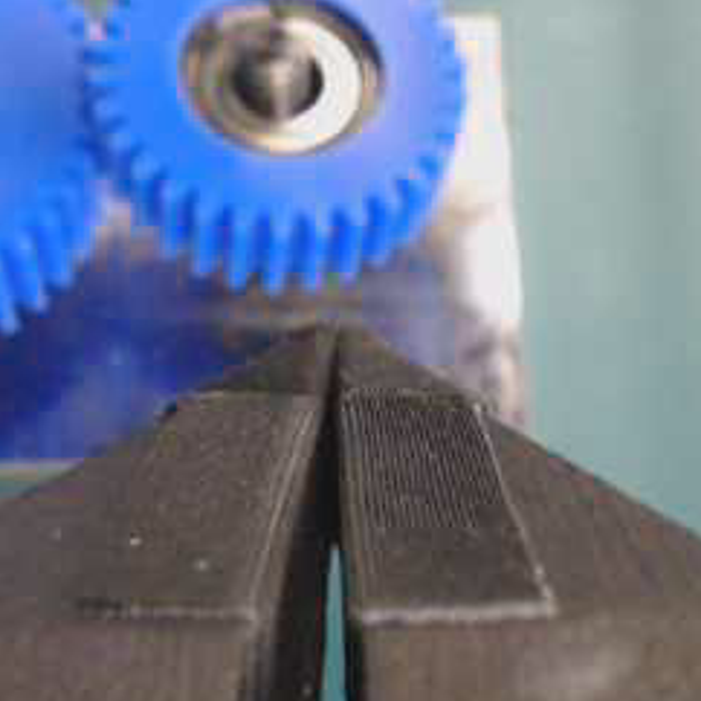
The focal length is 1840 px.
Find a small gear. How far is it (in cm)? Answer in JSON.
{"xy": [276, 99], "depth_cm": 29.5}
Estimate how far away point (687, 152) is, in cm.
38.1
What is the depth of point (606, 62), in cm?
39.3
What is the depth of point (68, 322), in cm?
33.7
